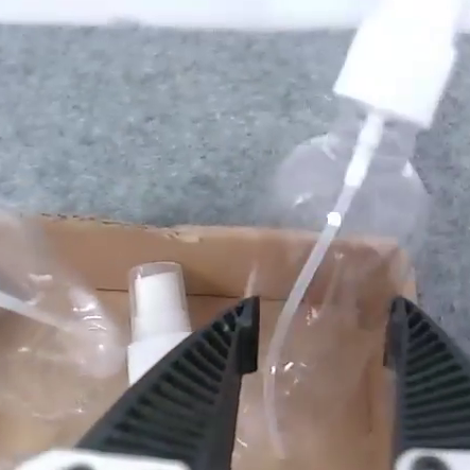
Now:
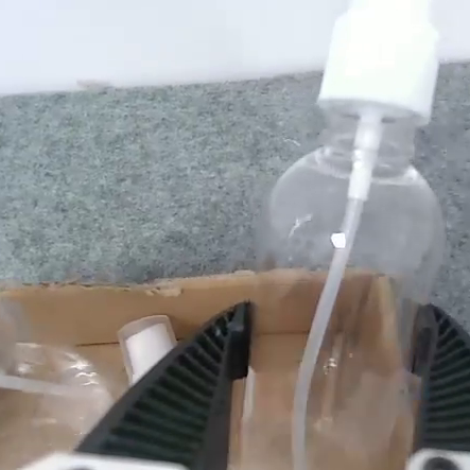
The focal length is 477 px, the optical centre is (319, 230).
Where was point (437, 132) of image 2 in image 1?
[469, 100]
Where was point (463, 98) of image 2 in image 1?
out of view
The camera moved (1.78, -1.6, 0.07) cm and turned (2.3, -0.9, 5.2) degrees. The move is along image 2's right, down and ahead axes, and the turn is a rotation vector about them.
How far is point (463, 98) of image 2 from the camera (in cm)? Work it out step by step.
In image 1: out of view, so can't triangulate
Depth ≈ 30.7 cm
